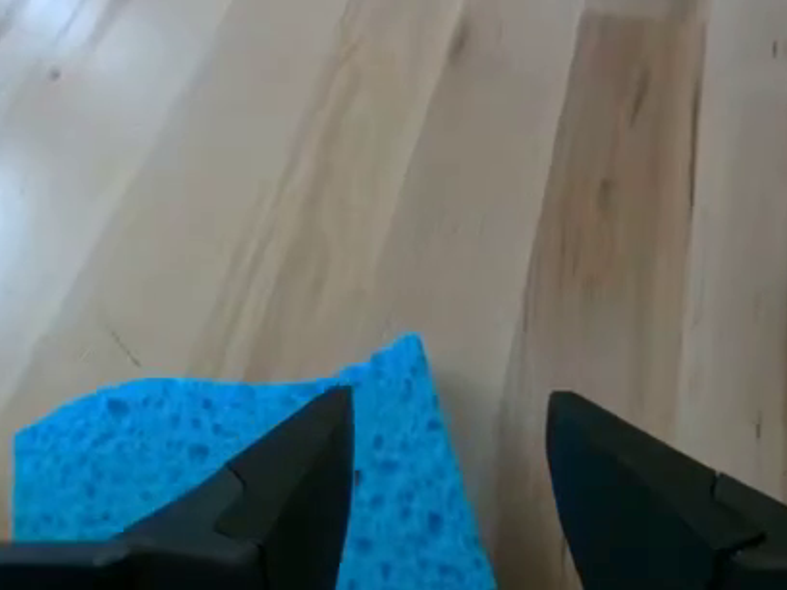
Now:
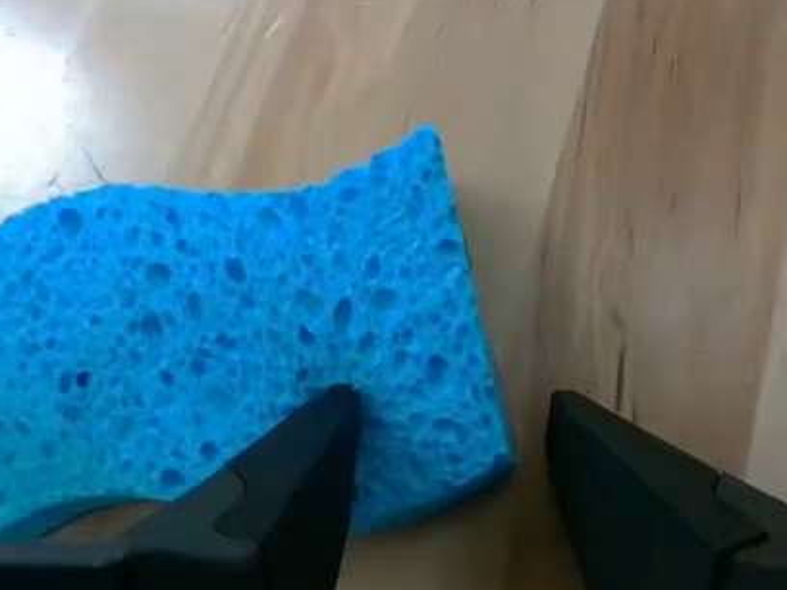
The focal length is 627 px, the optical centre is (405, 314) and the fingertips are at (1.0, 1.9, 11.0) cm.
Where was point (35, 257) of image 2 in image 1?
[88, 441]
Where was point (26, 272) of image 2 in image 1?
[80, 455]
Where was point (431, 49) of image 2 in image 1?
[405, 259]
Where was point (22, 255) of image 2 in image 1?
[75, 440]
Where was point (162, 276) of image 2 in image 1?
[202, 455]
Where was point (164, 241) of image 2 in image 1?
[202, 426]
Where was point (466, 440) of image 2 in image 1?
[464, 580]
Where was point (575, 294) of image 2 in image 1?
[528, 452]
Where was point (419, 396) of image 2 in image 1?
[423, 544]
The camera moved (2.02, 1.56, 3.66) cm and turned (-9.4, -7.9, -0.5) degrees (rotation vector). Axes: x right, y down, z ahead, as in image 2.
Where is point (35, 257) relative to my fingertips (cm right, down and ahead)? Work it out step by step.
Match in image 1: (88, 441)
Lens distortion: small
Without the rotation = (88, 441) rotated by (9.4, 7.9, 0.5) degrees = (194, 330)
Parallax in x = 194 - 35 = 159 px
Pixels from centre = 194 - 405 = -211 px
Depth = (focal length · move right - pixels from centre · move ahead) / parallax = (627 · 2.02 - (-211) · 3.66) / 159 = (1266.54 - (-772.26)) / 159 = 2038.8 / 159 = 12.8 cm
Right of the camera = (x - centre x) · depth / focal length = (35 - 405) · 12.8 / 627 = -7.6 cm
Down from the camera = (y - centre y) · depth / focal length = (257 - 314) · 12.8 / 627 = -1.2 cm
Offset = (right, down, depth) - fingertips = (-7.6, -1.2, 12.8) - (1.0, 1.9, 11.0) = (-8.6, -3.1, 1.8) cm
Is that point where the fingertips would close? no
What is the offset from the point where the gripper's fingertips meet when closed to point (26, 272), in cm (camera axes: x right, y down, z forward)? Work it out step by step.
Match in image 1: (80, 455)
Lens distortion: small
Without the rotation = (80, 455) rotated by (9.4, 7.9, 0.5) degrees = (188, 343)
Parallax in x = 188 - 26 = 162 px
Pixels from centre = 188 - 405 = -217 px
Depth = (focal length · move right - pixels from centre · move ahead) / parallax = (627 · 2.02 - (-217) · 3.66) / 162 = (1266.54 - (-794.22)) / 162 = 2060.76 / 162 = 12.7 cm
Right of the camera = (x - centre x) · depth / focal length = (26 - 405) · 12.7 / 627 = -7.7 cm
Down from the camera = (y - centre y) · depth / focal length = (272 - 314) · 12.7 / 627 = -0.9 cm
Offset = (right, down, depth) - fingertips = (-7.7, -0.9, 12.7) - (1.0, 1.9, 11.0) = (-8.7, -2.8, 1.7) cm
Is that point where the fingertips would close? no
